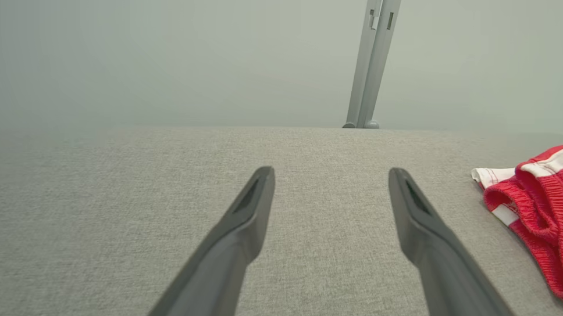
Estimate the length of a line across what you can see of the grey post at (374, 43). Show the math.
Actual span ≈ 7.1 cm
Edges: (360, 41), (390, 46)
Span in pixels = √((390 - 360)² + (46 - 41)²) = 30 px
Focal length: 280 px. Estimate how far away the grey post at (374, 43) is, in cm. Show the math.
Distance = focal length · actual span / span in pixels = 280 · 7.1 / 30 = 66.3 cm
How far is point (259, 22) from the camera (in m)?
0.574
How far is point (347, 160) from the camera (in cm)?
32.5
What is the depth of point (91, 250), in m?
0.189
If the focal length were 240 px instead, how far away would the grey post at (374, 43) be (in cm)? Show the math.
Distance = focal length · actual span / span in pixels = 240 · 7.1 / 30 = 56.8 cm
